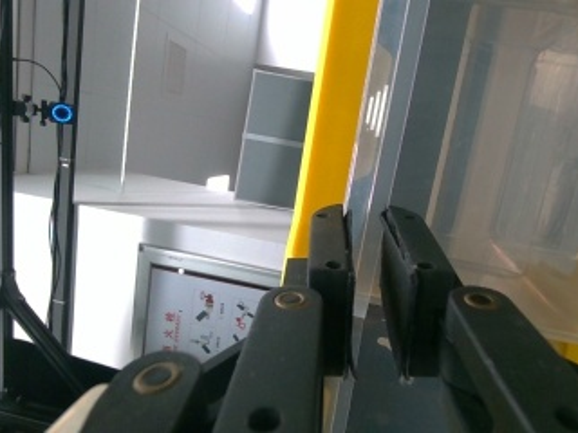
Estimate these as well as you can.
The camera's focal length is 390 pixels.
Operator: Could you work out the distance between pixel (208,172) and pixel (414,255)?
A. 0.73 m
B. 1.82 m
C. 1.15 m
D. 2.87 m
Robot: D.
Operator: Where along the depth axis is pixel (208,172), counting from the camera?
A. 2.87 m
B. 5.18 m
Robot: A.
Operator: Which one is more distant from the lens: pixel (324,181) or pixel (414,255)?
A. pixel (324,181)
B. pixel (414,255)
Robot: A.
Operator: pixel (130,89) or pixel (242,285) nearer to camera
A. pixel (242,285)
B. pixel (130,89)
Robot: A.
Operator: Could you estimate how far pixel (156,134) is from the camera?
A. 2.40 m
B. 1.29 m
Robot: A.
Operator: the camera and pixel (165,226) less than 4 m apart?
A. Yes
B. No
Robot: A.
